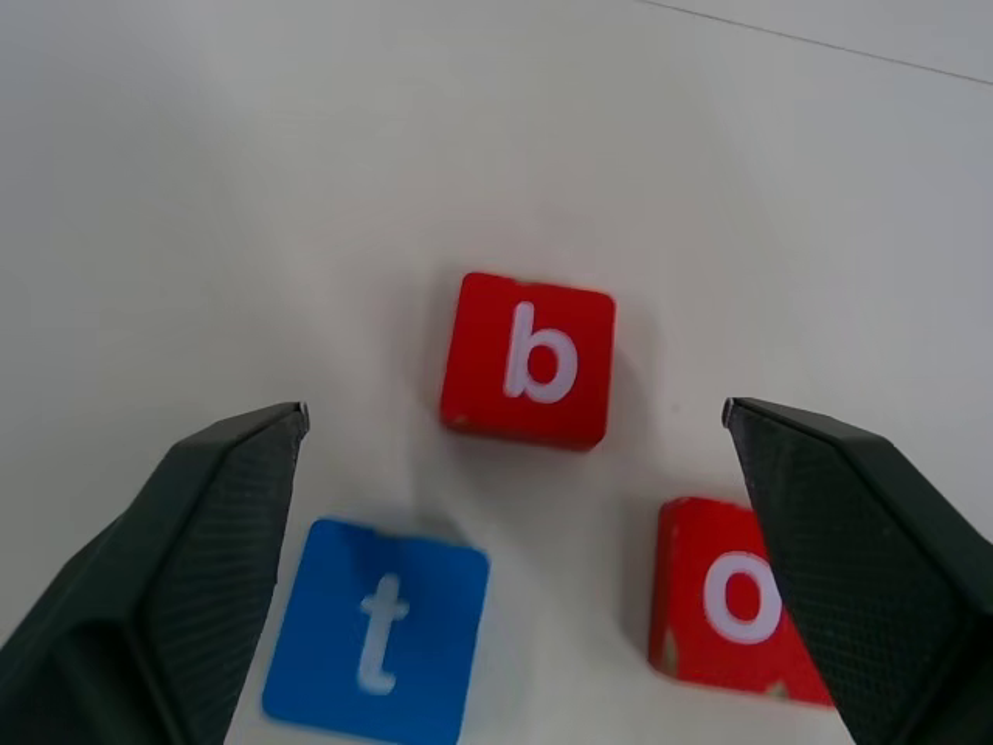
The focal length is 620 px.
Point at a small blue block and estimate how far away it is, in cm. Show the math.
Location: (380, 624)
Edges: (285, 616), (472, 654)
Size in the image = sqrt((472 - 285)^2 + (654 - 616)^2) = 191 px
Real size: about 3.2 cm
Depth = focal length * real size / size in the image = 620 * 3.2 / 191 = 10.4 cm
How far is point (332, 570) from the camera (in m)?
0.106
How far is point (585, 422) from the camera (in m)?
0.121
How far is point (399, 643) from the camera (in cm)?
10.3
